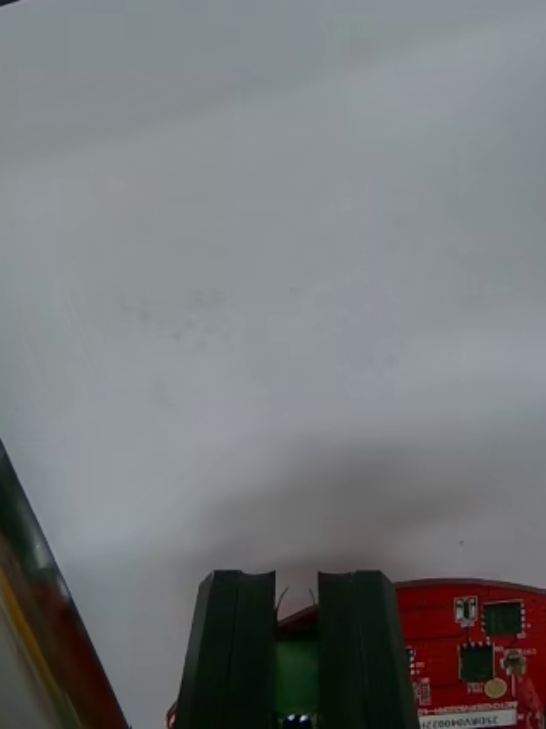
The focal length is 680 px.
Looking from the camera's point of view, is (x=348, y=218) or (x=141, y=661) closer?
(x=348, y=218)

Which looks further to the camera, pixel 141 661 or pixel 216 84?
pixel 141 661

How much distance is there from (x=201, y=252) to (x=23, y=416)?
0.044 m

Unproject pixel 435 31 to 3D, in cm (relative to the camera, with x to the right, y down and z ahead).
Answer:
(2.7, -5.6, 10.6)

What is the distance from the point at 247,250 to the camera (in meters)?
0.117

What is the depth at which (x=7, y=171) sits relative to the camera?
11.1 centimetres

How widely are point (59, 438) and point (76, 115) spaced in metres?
0.057

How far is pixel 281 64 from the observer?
0.351 ft

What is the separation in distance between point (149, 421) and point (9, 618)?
0.043m

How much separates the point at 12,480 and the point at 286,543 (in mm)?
52

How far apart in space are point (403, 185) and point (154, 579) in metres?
0.088

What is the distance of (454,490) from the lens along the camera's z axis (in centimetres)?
13.3

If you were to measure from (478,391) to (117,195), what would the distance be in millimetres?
74

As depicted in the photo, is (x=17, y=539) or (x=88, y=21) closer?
(x=88, y=21)

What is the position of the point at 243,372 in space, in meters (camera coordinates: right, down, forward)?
(-0.005, 0.001, 0.124)

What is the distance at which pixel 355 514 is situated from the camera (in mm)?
134

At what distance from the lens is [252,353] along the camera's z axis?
12.3 cm

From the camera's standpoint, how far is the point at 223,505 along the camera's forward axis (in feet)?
0.432

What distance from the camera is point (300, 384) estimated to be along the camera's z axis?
12.5 centimetres

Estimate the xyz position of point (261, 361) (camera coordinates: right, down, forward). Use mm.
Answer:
(-2, -1, 123)

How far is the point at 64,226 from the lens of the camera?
11.4 centimetres
